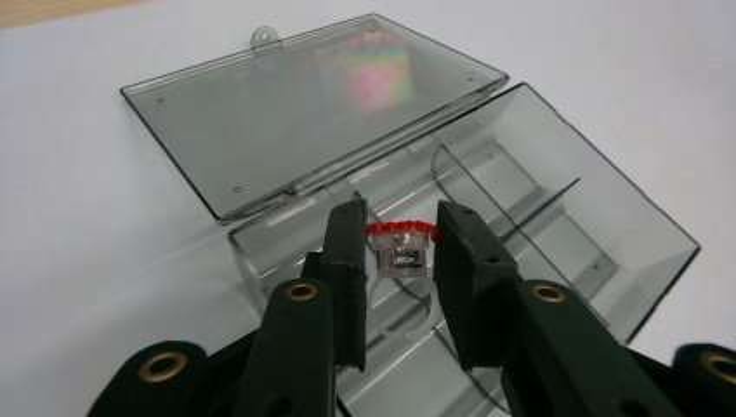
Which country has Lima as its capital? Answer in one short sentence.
Lima is the capital of Peru.

What distance is the spot at pixel (x=433, y=181) from the camera at?
21.8 centimeters

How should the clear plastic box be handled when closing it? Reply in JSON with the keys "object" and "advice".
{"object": "clear plastic box", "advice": "Swing the lid over gently on its hinge and avoid forcing it, as thin plastic can crack."}

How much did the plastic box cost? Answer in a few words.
Can't tell from the photo.

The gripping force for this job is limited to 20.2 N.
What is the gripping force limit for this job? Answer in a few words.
20.2 N

Where along the depth axis is the open compartment box at (x=554, y=216), counting from the camera?
22.6 centimeters

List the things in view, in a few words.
Black gripper, red-topped ring, clear compartment box, white surface

Camera-to-spot at pixel (x=212, y=23) range?
24.8 centimeters

the depth at the spot at pixel (x=148, y=19)?
23.8 centimeters

